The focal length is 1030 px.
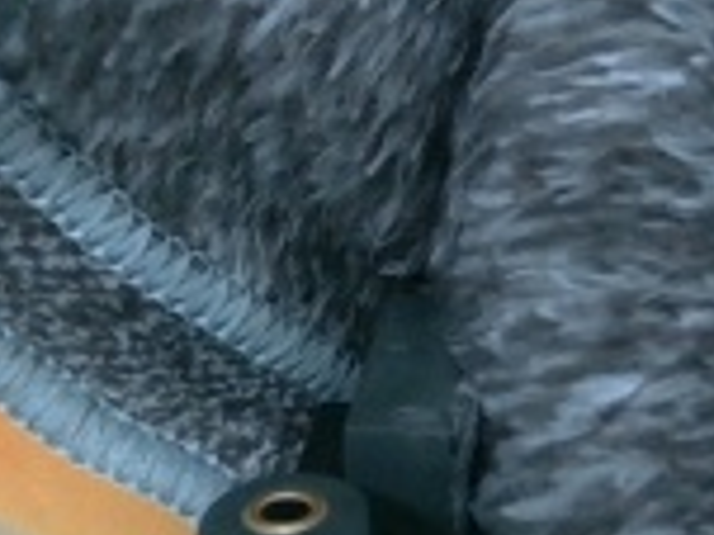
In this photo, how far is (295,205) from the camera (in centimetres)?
9.1

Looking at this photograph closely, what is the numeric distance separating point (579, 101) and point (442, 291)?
2.0 cm

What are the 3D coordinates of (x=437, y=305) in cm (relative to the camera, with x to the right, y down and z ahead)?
(0.7, 0.3, 8.7)

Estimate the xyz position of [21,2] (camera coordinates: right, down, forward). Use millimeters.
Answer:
(-25, -20, 82)

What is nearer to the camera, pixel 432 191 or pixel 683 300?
pixel 683 300

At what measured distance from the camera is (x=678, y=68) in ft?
0.245

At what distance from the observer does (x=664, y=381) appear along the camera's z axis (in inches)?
2.78

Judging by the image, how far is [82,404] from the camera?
0.301ft

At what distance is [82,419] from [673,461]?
5.0 cm

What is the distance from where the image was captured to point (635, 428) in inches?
2.76

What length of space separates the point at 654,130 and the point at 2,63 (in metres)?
0.050

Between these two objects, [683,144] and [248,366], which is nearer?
[683,144]

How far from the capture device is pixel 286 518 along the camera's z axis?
0.243 ft

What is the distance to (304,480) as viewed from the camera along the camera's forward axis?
7.6cm

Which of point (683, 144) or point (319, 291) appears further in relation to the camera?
point (319, 291)

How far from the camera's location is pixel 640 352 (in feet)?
0.235

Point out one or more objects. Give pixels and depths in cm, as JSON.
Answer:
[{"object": "fuzzy grey cloth", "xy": [621, 68], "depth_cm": 7.5}]

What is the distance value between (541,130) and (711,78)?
0.044 feet
